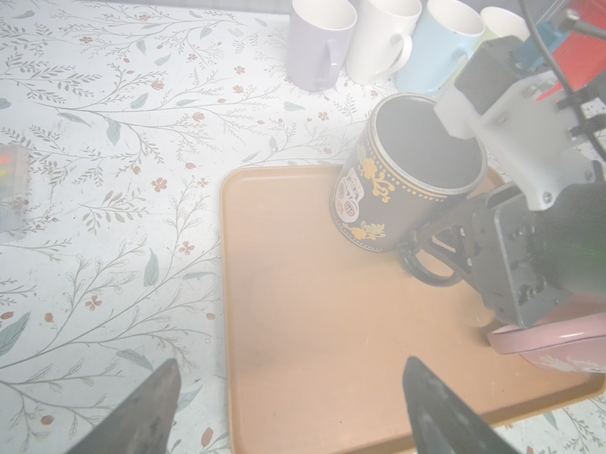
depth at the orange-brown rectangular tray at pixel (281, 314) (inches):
9
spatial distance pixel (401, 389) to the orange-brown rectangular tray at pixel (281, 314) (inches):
5
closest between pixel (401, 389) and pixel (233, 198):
pixel (401, 389)
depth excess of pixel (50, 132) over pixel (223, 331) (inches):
2
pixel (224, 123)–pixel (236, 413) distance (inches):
12
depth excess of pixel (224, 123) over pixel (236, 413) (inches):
5
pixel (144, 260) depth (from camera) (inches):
9
